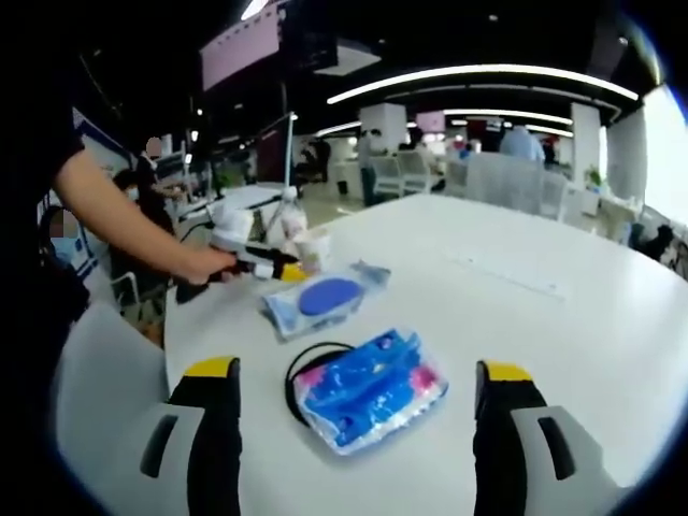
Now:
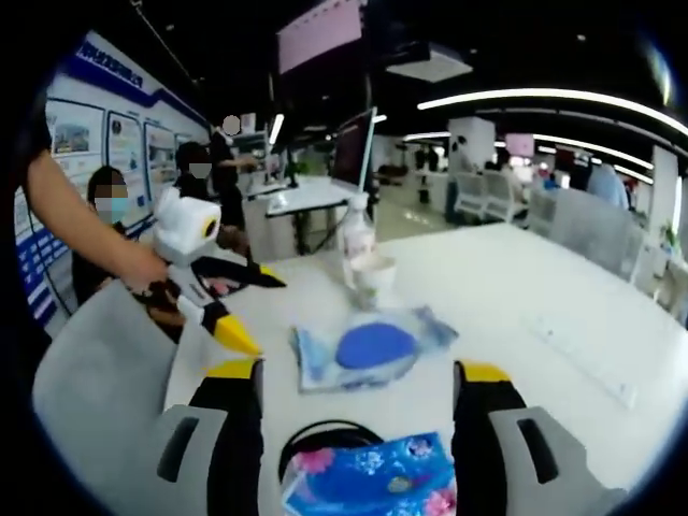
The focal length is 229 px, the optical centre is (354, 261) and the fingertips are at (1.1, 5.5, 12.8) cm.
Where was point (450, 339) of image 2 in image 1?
[385, 277]
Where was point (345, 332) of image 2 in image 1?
[302, 292]
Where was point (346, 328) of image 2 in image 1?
[302, 289]
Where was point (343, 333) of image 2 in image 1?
[300, 293]
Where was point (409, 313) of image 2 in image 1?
[348, 268]
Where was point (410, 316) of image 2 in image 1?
[349, 269]
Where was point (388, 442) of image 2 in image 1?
[361, 347]
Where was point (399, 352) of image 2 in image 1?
[348, 295]
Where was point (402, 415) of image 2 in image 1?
[365, 333]
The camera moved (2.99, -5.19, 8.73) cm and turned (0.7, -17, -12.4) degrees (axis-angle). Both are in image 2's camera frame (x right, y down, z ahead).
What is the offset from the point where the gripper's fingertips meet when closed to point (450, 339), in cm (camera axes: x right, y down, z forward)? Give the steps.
Match in image 1: (385, 277)
Lens distortion: too large to triangulate
Estimated depth ≈ 28.5 cm
Right of the camera ≈ 13.4 cm
Down from the camera ≈ 10.8 cm
From the fingertips = (right, down, depth) - fingertips = (13.4, 10.8, 28.5) - (1.1, 5.5, 12.8) = (12.3, 5.3, 15.7) cm
Is that point where the fingertips would close? no
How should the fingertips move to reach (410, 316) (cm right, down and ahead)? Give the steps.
Match in image 1: (349, 269)
Lens distortion: small
Corrected for the turn = (349, 269) rotated by (-0.7, 17, 12.4) degrees = (416, 278)
Shift in y = 278 - 316 = -38 px
Pixels from centre = 278 - 261 = 17 px
Depth = (focal length * move down - pixels from centre * move ahead) / shift = (229 * (-5.19) - 17 * 8.73) / (-38) = (-1188.51 - 148.41) / (-38) = -1336.92 / (-38) = 35.2 cm
Right of the camera ≈ 8.9 cm
Down from the camera ≈ 8.8 cm
From the fingertips = (right, down, depth) - fingertips = (8.9, 8.8, 35.2) - (1.1, 5.5, 12.8) = (7.8, 3.3, 22.4) cm
Is that point where the fingertips would close? no
